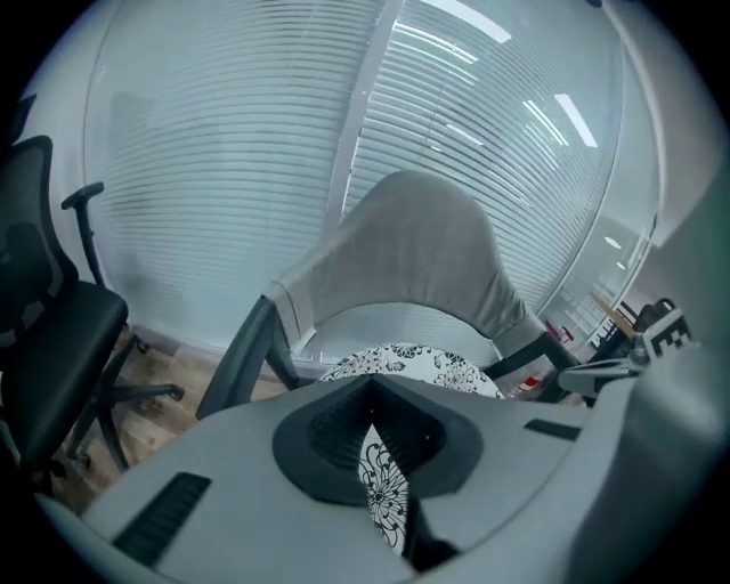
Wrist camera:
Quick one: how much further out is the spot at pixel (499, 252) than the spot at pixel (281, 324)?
Something like 14.4 cm.
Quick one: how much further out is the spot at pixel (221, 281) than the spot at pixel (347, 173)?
Something like 10.6 cm.
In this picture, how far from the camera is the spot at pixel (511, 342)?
Approximately 30.4 cm.
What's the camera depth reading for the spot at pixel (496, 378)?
Roughly 33.5 cm.
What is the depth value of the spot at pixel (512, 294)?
I'd say 30.4 cm.
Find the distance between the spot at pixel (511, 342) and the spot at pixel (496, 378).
It's about 10.5 cm.
